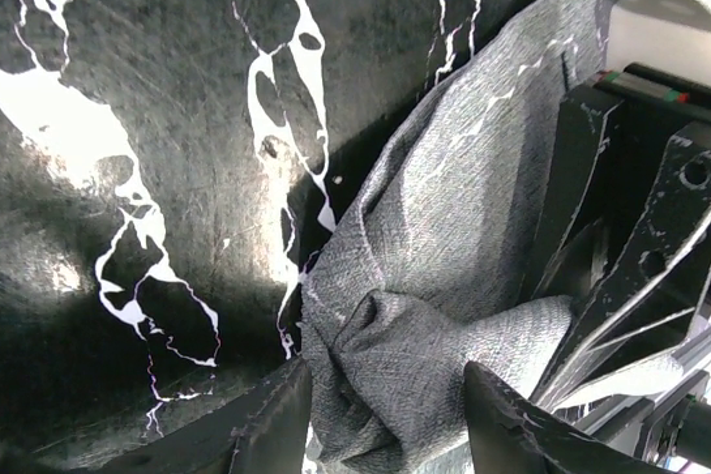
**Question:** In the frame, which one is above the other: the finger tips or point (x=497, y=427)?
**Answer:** the finger tips

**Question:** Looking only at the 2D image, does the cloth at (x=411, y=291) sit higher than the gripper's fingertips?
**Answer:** yes

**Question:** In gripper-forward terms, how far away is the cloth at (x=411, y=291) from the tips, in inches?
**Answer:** approx. 1.6 in

